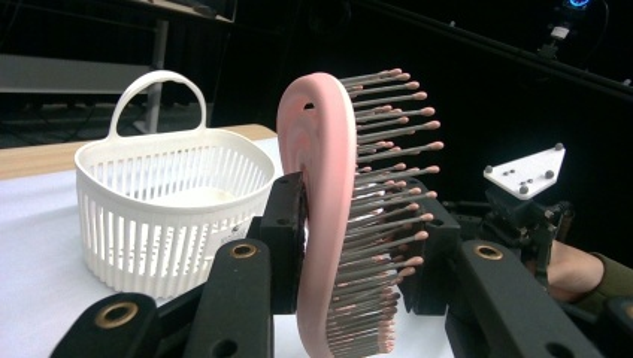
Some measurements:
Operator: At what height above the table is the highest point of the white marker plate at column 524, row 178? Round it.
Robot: Approx. 20 cm
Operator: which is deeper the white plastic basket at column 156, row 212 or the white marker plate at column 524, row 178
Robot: The white marker plate
